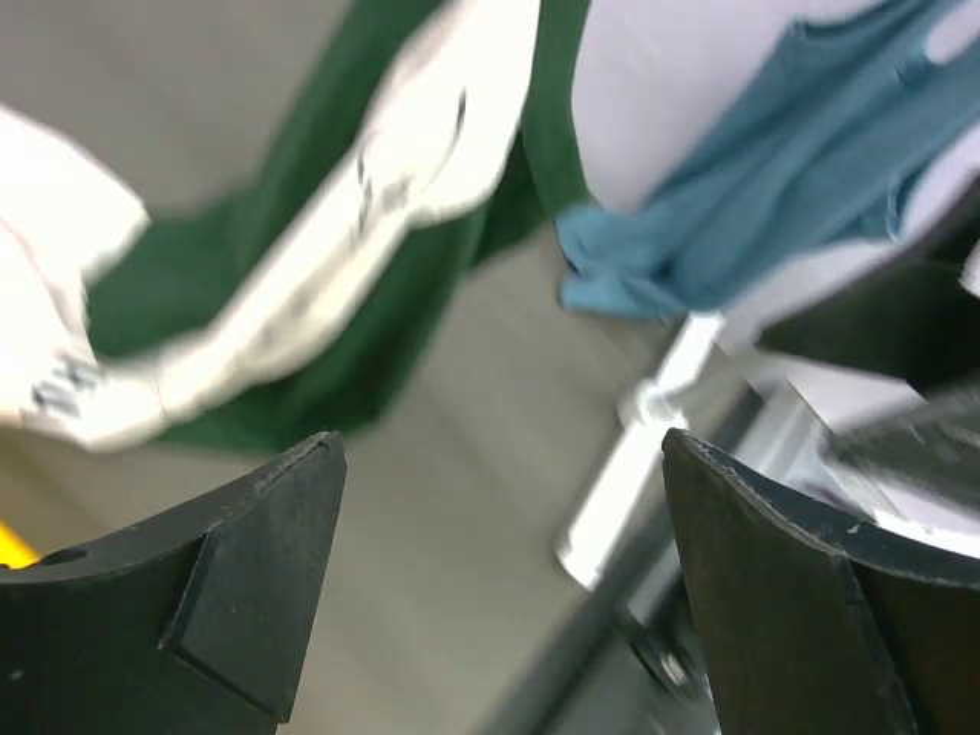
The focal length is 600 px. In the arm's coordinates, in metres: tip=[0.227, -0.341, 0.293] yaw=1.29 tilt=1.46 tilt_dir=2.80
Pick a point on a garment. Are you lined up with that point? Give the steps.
Garment: pixel (368, 346)
Going straight down, the gripper lands at: (289, 619)
Gap right in the picture ≈ -0.004 m
Gap up in the picture ≈ 0.123 m
Picture right, in the arm's axes = (cos(yaw), sin(yaw)) = (cos(1.29), sin(1.29)) = (0.277, 0.961)
Picture up, in the arm's axes = (-sin(yaw), cos(yaw)) = (-0.961, 0.277)
Move = gap right × picture right + gap up × picture up = -0.004 × (0.277, 0.961) + 0.123 × (-0.961, 0.277) = (-0.119, 0.030) m
Goal = tip + move = (0.227, -0.341) + (-0.119, 0.030) = (0.108, -0.311) m
Distance to move = √((-0.119)² + 0.030²) = 0.123 m
Lined up (within 0.02 m)? 0.123 ≥ 0.02, so no
